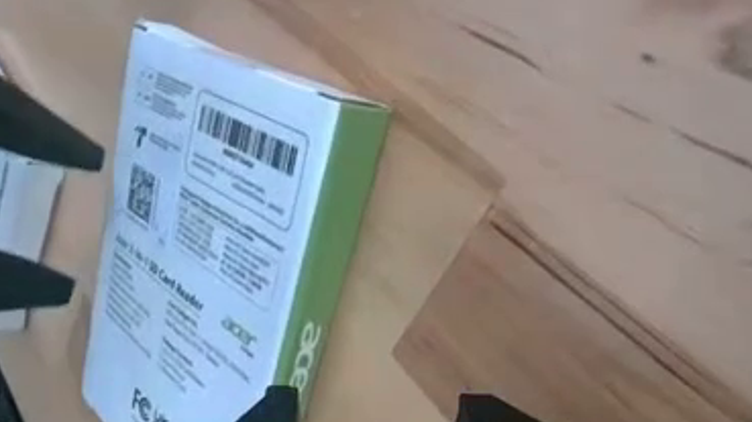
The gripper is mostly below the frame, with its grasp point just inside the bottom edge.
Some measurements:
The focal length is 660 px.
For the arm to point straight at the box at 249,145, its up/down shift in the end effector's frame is 0.036 m up.
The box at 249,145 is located 0.069 m from the end effector's fingertips.
